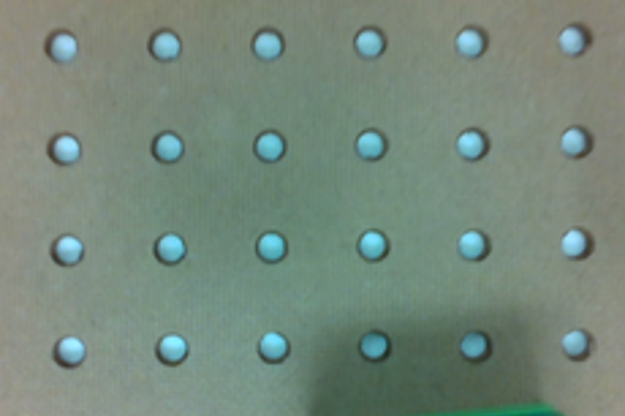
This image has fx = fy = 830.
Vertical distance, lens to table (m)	0.200
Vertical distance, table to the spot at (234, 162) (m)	0.000
